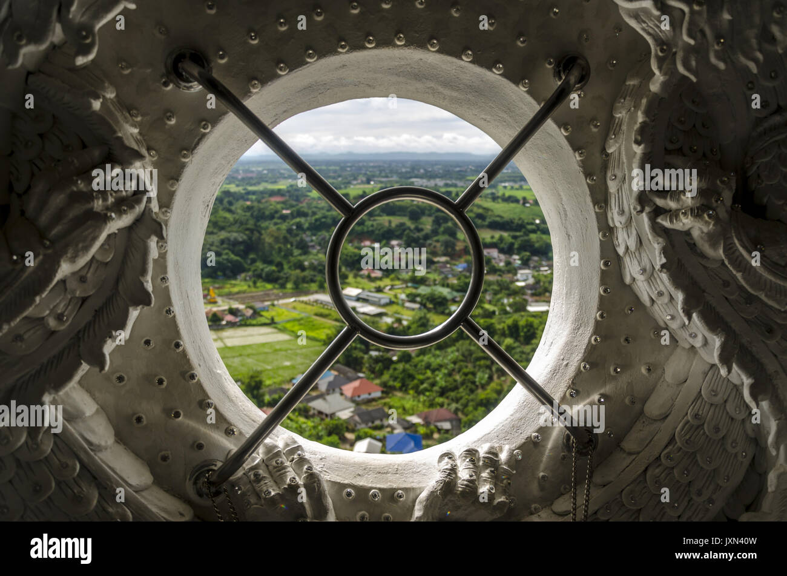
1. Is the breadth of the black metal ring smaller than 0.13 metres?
no
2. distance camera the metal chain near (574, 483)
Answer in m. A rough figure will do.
1.3 metres
